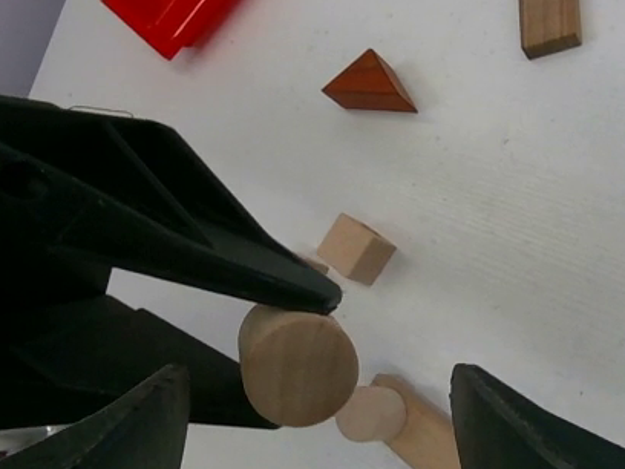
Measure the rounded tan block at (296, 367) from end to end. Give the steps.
True span ≈ 2.9 cm
Edge pixels: (241, 367), (357, 367)
Span in the image = 357 - 241 = 116 px
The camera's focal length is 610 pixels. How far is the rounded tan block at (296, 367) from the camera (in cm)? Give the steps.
Depth = focal length · true span / span in the image = 610 · 2.9 / 116 = 15.2 cm
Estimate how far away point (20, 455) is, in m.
0.092
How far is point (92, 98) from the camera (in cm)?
59.3
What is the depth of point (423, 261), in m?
0.358
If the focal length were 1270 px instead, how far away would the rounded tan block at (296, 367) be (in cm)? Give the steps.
Depth = focal length · true span / span in the image = 1270 · 2.9 / 116 = 31.8 cm
